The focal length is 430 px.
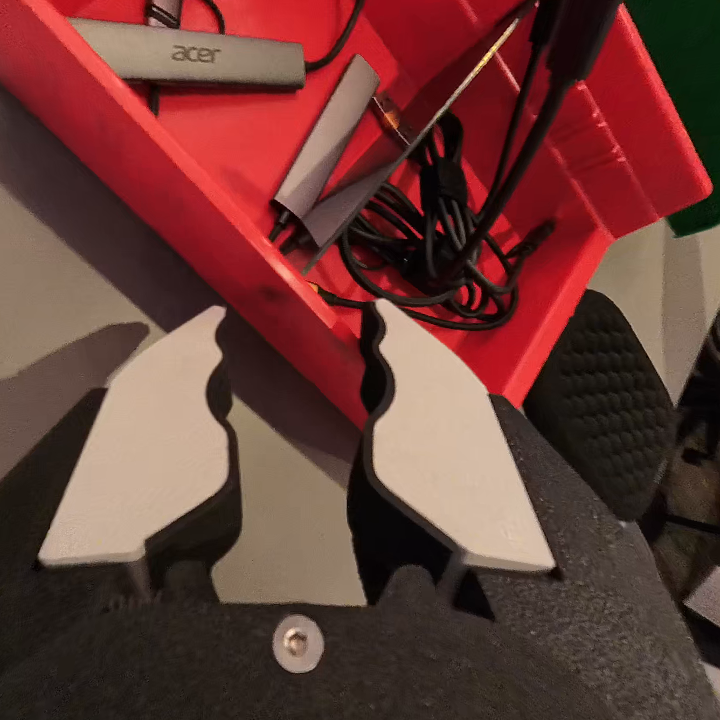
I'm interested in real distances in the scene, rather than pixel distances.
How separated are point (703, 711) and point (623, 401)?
0.36 metres

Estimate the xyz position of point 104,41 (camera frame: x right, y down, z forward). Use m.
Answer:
(-0.104, -0.129, 0.155)

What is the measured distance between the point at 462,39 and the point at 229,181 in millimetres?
153

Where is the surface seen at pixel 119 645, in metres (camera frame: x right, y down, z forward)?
(-0.027, 0.032, 0.047)

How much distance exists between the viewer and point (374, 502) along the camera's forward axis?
7.3cm

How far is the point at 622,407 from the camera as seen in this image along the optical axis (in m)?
0.37

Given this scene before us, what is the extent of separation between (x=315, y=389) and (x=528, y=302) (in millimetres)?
146

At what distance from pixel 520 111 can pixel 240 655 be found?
0.27 m

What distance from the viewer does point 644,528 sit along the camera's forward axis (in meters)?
1.76

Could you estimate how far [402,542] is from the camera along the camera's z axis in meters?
0.07

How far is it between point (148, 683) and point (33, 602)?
2.1 centimetres

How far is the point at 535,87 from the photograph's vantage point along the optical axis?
24.3 cm

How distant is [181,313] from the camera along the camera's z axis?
0.642ft

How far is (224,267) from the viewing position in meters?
0.15

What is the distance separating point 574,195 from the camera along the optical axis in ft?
0.92

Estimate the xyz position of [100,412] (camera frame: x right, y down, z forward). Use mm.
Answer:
(-52, 10, 80)

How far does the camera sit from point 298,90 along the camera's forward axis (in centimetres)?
22.7
